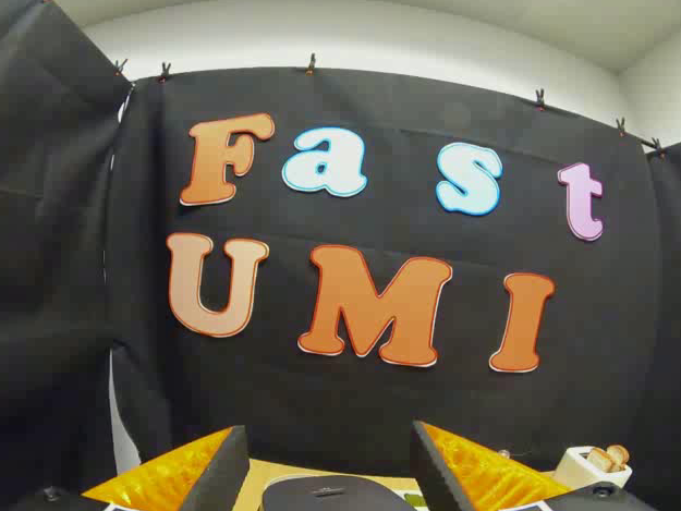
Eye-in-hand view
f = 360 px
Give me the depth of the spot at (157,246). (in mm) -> 979
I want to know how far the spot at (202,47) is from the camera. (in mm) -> 1044
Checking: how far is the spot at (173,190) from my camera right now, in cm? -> 96.5
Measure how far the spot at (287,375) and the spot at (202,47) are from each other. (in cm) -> 135.5
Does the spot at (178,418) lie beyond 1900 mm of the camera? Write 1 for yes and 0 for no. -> 0
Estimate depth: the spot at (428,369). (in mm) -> 850
